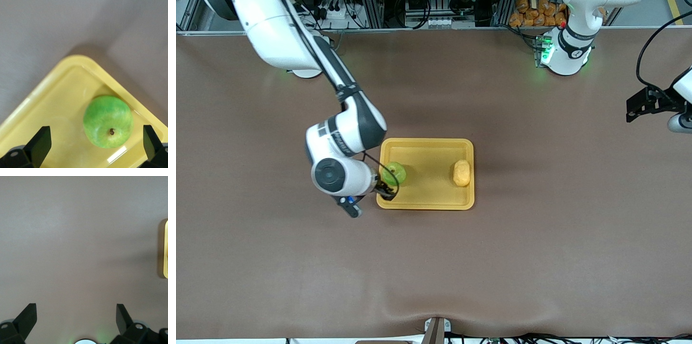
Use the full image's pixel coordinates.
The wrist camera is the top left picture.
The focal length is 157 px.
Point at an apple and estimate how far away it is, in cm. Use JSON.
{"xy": [108, 122], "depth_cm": 22.6}
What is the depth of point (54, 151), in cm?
31.4
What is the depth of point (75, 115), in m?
0.290
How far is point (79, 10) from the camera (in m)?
0.227
